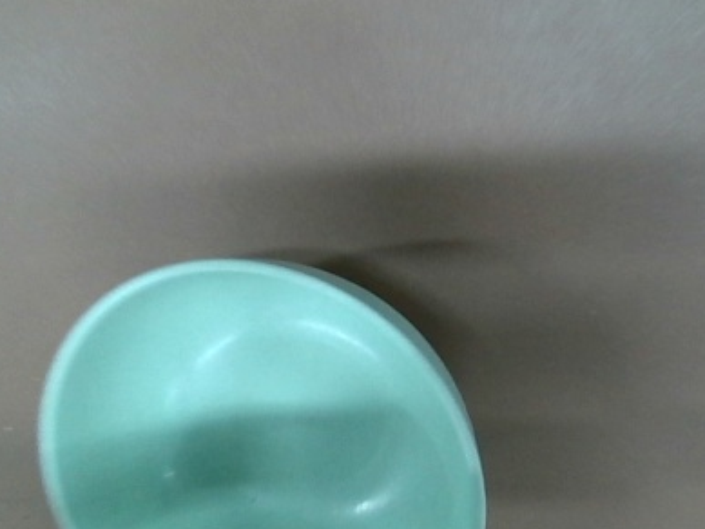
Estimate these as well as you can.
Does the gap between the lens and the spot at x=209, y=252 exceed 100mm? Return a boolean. True
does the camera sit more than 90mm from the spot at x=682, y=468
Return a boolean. True
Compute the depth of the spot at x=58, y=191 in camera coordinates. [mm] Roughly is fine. 257
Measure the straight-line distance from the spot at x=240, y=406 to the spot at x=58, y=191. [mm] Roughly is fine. 100
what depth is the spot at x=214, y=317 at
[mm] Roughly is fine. 223
